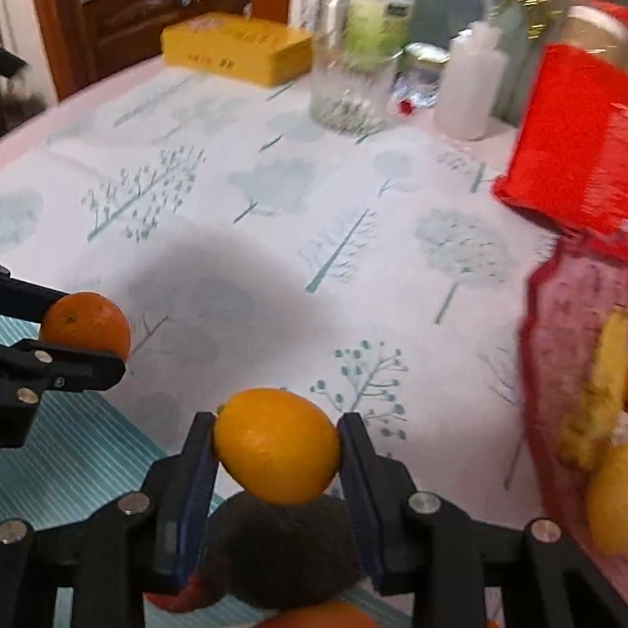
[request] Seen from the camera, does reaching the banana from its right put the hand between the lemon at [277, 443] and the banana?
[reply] No.
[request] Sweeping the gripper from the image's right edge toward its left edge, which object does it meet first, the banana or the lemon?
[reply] The banana.
